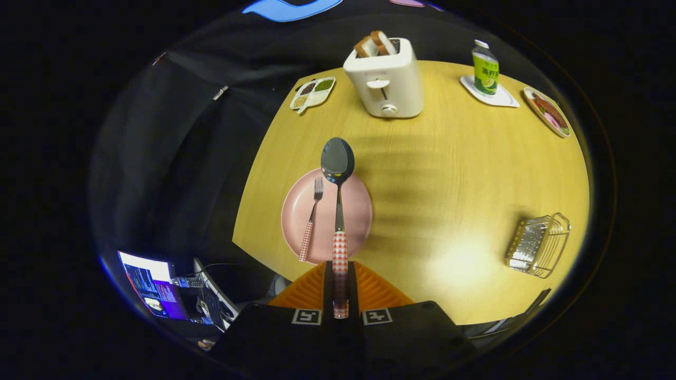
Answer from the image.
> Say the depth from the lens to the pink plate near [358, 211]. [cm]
32.5
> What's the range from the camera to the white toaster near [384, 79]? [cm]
22.3
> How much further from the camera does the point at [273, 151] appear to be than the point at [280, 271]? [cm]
13.6
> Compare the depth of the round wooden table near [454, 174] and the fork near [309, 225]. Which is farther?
fork
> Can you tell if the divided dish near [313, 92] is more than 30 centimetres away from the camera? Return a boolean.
True
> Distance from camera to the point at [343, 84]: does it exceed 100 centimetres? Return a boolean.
False
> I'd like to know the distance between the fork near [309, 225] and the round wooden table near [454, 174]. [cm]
31.1
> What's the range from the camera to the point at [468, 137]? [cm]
26.2
